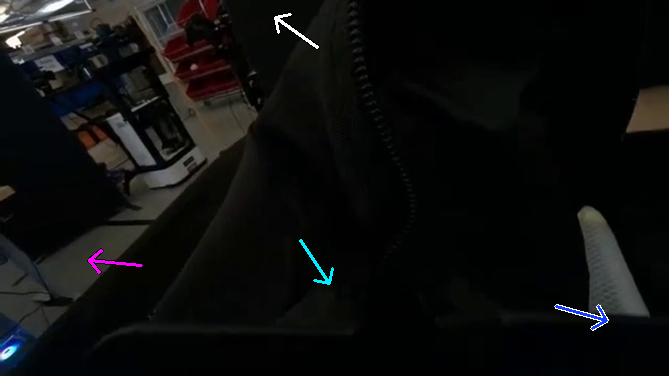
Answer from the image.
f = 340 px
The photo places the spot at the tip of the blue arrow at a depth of 0.03 m.
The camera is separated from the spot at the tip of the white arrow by 1.30 m.
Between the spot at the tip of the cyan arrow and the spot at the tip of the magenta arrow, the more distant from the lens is the spot at the tip of the magenta arrow.
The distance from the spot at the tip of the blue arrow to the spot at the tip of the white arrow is 1.46 m.
